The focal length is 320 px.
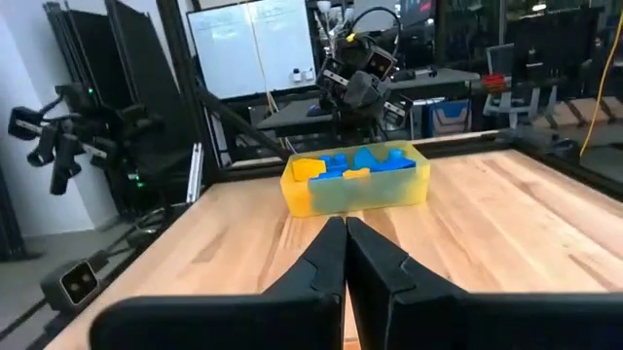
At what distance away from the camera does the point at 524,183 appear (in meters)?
0.550

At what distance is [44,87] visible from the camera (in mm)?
2310

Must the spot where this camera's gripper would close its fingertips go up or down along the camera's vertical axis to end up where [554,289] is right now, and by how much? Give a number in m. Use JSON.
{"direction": "down", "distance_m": 0.096}

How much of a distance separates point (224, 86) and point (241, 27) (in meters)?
0.708

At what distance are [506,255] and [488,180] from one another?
0.243 metres

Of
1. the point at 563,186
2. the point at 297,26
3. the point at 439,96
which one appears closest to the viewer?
the point at 563,186

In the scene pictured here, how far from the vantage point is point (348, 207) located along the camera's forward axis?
1.789 feet

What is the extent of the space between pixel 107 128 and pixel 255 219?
1.468 feet

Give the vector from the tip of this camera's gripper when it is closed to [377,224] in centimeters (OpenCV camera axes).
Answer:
(8.3, 5.6, 38.5)

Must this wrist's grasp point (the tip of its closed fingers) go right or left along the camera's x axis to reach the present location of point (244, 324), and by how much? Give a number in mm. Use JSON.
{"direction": "left", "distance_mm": 19}

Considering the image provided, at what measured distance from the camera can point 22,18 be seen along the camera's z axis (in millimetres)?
2224

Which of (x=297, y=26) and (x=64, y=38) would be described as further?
(x=297, y=26)

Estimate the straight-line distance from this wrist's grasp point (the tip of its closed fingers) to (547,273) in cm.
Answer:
34.2

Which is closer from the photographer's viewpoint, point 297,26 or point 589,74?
point 589,74

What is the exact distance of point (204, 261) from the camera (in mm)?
465

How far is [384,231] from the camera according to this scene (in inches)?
18.45

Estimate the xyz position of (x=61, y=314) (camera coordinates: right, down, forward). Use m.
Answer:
(-0.311, 0.168, 0.379)

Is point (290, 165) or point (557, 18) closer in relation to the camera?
point (290, 165)

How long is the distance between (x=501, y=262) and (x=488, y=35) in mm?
4018

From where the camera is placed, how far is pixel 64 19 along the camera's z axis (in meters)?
2.341

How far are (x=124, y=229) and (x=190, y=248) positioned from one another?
2723 millimetres

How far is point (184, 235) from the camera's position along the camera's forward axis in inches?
21.86

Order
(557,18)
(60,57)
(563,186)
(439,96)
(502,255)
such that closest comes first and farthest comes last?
(502,255) → (563,186) → (439,96) → (557,18) → (60,57)

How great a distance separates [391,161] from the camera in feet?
1.844

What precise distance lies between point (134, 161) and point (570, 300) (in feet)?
3.101

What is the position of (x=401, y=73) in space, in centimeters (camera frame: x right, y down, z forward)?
(31.2, -38.4, 117.2)

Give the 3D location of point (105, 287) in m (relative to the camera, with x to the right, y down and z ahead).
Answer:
(-0.294, 0.154, 0.434)
